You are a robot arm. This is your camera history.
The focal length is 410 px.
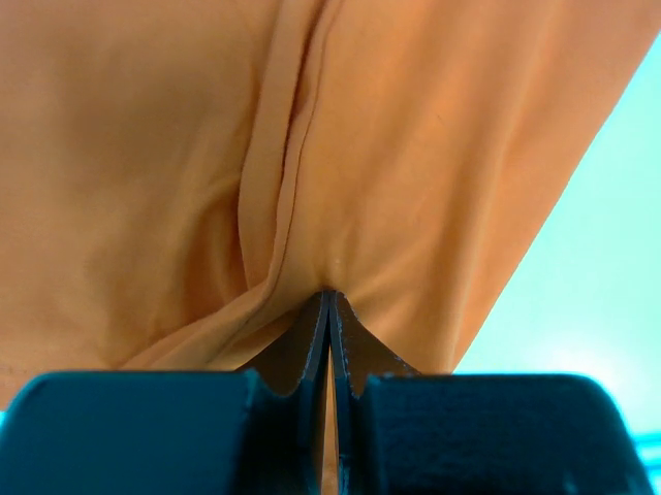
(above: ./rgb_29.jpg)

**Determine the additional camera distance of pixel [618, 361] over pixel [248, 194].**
5.2 centimeters

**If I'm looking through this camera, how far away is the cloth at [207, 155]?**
12.5 centimeters

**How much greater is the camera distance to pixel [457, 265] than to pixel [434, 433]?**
11.3 centimeters

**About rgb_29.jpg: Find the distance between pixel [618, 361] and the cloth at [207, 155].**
19.3 centimeters

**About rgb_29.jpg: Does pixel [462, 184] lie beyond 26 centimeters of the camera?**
no

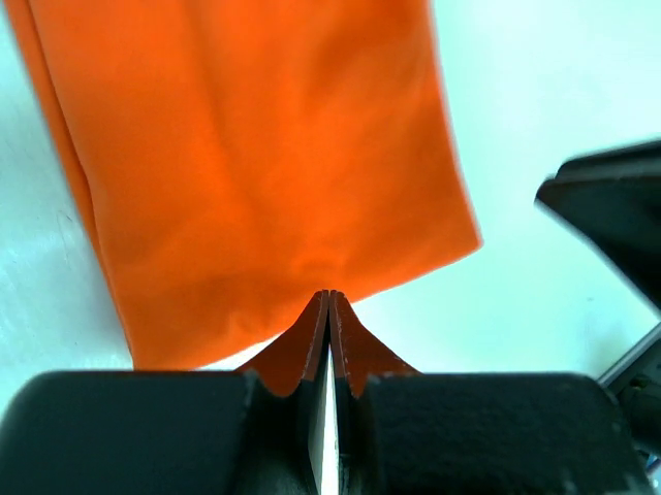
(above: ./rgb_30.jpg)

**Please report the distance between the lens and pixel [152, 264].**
17.0 centimeters

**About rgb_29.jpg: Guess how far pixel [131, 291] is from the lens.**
13.0 centimeters

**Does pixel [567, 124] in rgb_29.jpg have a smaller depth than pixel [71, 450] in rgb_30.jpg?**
no

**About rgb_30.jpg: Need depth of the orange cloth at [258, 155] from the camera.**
17.9 centimeters

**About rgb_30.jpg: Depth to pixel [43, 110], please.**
15.2 centimeters

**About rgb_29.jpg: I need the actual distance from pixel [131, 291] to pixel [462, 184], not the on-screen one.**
11.5 centimeters

